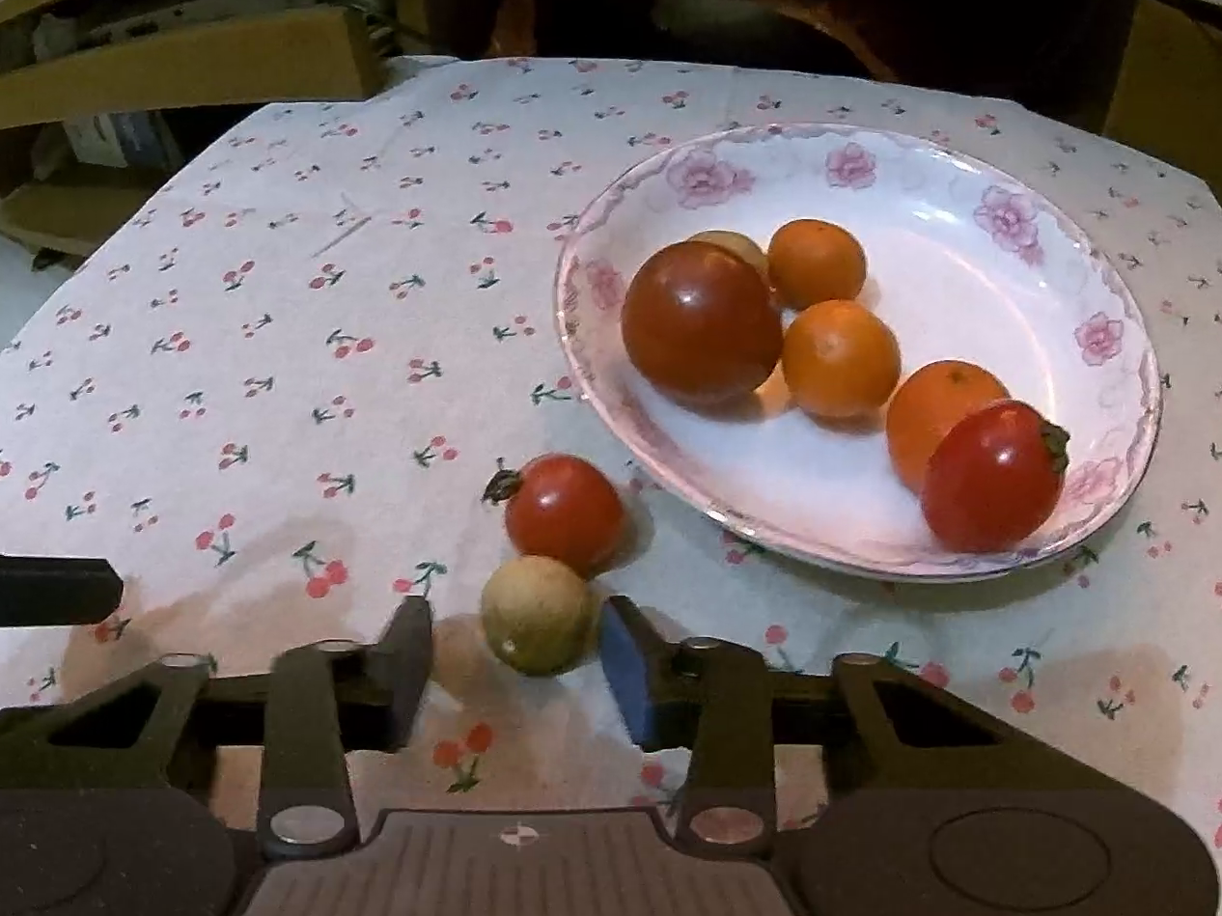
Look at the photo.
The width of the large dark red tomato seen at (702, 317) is 4.2 centimeters.
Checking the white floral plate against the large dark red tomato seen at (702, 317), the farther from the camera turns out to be the white floral plate.
